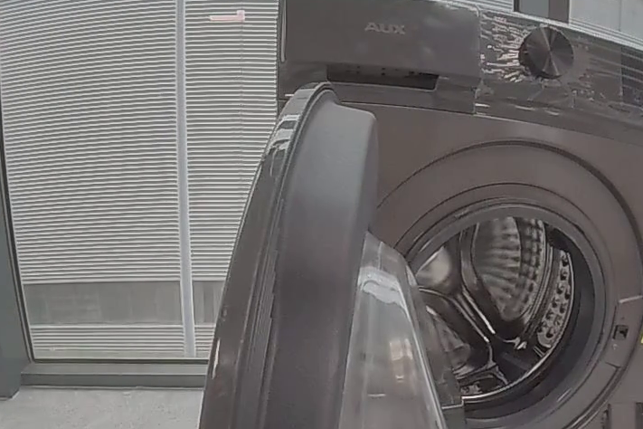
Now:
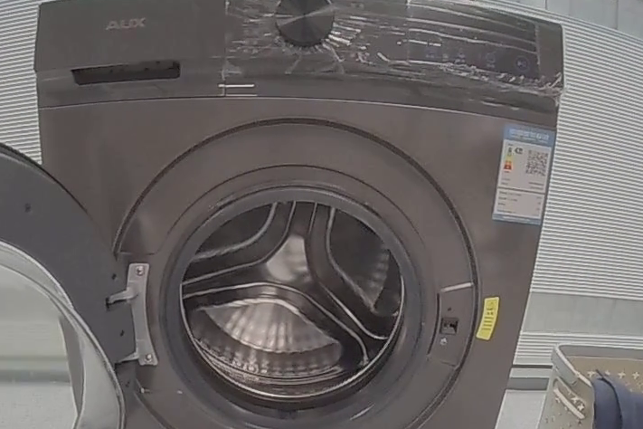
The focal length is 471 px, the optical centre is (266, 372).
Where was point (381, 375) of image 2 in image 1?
[551, 376]
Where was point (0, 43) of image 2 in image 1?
[89, 32]
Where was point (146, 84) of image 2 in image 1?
[402, 91]
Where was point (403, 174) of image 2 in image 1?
[603, 199]
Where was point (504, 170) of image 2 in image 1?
out of view
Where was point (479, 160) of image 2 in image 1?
out of view
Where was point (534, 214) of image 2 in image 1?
out of view
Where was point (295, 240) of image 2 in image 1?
[447, 247]
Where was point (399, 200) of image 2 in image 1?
[597, 221]
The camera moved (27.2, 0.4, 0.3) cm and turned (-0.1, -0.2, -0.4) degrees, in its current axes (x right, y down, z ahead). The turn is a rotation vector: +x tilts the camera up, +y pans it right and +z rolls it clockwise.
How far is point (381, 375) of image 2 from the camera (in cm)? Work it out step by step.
In image 1: (551, 376)
Lens distortion: too large to triangulate
Depth by eye: about 60.8 cm
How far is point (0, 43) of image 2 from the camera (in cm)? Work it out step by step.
In image 1: (89, 32)
Lens distortion: too large to triangulate
Depth by eye: about 101.5 cm
